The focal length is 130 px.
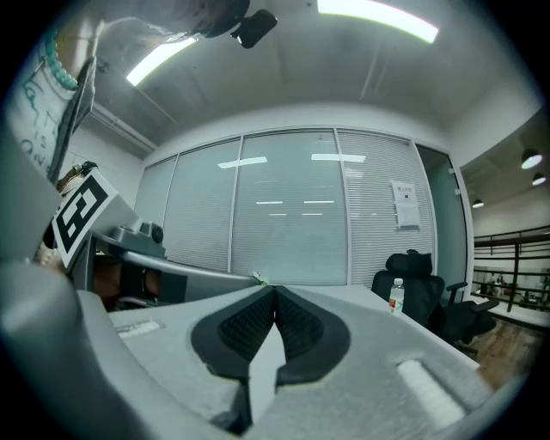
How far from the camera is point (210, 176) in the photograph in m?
1.468

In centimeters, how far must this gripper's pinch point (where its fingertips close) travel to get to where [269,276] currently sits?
115.7

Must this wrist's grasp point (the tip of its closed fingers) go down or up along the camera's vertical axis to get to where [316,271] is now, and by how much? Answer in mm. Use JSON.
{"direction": "down", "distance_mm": 406}

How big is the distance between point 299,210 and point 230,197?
752mm

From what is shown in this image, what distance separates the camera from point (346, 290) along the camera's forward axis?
88.0cm

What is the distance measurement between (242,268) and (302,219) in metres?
0.755

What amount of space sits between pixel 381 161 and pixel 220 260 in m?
2.093

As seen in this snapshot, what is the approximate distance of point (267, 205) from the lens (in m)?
1.280

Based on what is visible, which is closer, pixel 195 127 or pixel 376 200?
pixel 376 200

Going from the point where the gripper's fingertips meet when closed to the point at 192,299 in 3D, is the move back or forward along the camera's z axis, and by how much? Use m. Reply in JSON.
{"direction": "back", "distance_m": 0.034}

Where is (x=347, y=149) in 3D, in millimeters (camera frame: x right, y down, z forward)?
(800, -802, 1242)

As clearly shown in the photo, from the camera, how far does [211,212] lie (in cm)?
137.3

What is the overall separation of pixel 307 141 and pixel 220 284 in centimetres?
163.3

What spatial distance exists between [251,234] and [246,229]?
7.7cm

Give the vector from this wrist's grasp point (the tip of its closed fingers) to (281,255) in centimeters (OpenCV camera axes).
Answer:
(5.4, 26.6, 107.2)

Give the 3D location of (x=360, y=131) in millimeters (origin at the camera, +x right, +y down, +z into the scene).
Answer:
(1033, -1100, 1240)

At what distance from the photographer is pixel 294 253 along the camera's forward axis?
45.75 inches

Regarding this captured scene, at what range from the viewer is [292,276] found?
1131mm

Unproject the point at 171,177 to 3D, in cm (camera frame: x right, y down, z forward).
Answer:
(-160.3, -67.2, 161.0)

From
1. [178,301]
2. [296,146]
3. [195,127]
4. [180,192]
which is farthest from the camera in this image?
[195,127]

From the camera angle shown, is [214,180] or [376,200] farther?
[214,180]

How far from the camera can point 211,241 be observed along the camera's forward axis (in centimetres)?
131.3

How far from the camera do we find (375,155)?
117.5 centimetres

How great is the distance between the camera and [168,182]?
1.618m

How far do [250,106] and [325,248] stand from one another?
2.249m

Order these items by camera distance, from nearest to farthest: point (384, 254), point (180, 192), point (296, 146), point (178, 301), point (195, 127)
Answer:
1. point (178, 301)
2. point (384, 254)
3. point (296, 146)
4. point (180, 192)
5. point (195, 127)

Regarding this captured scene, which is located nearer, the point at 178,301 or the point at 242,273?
the point at 178,301
